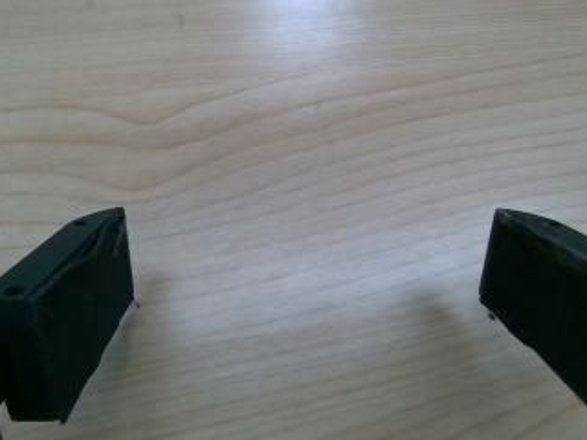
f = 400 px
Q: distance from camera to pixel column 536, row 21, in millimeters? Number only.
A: 161
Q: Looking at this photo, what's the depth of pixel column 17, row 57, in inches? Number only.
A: 5.3
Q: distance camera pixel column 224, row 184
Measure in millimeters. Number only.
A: 116
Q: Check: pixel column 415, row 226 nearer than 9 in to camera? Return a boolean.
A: true
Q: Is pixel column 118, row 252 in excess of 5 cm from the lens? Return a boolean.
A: true
